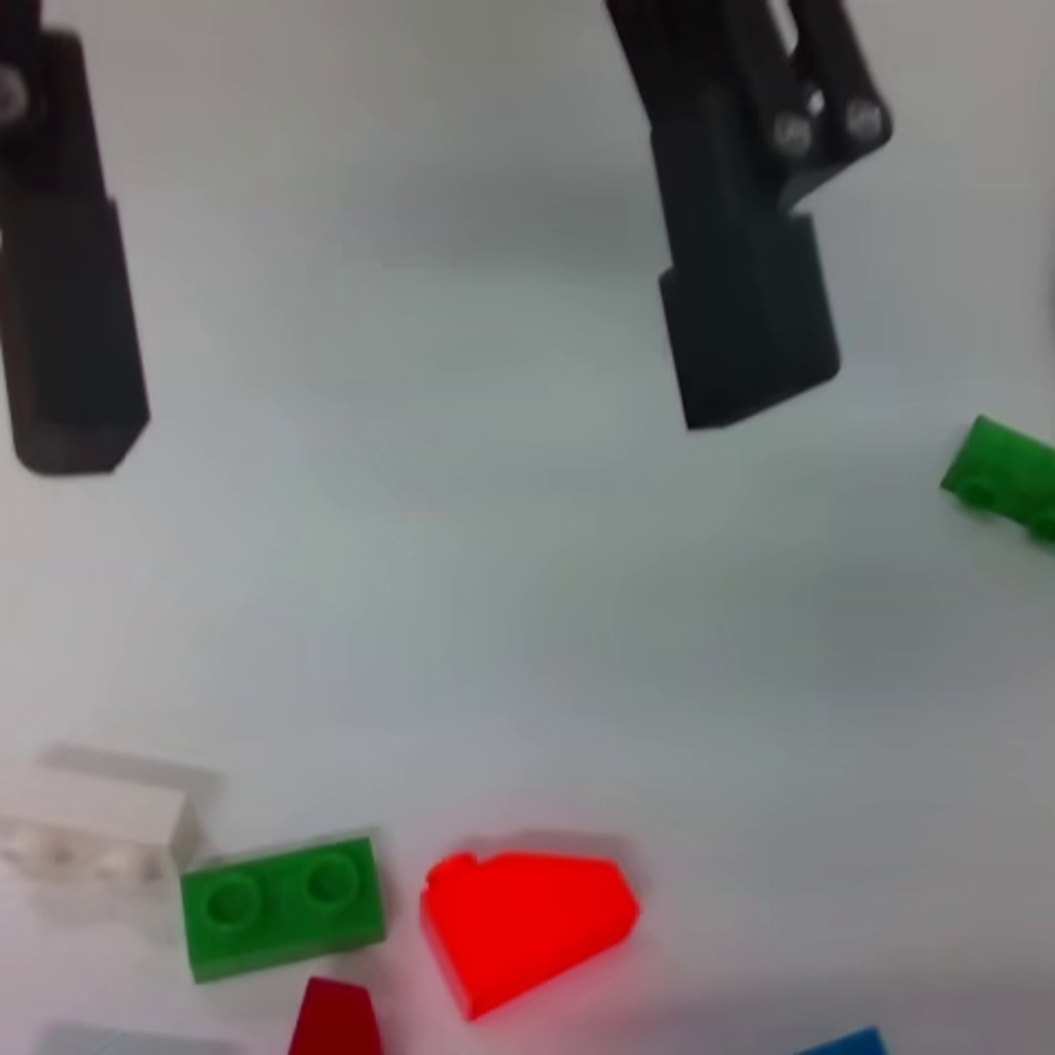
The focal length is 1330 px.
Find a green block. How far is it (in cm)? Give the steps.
Position in the image: (275, 911)
Endpoints: (185, 929), (379, 890)
Apparent span = sqrt((379 - 185)**2 + (929 - 890)**2) = 198 px
True span ~ 3.0 cm
Depth = focal length * true span / apparent span = 1330 * 3.0 / 198 = 20.2 cm
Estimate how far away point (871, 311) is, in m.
0.314
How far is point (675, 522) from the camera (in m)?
0.274
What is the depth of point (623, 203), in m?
0.326
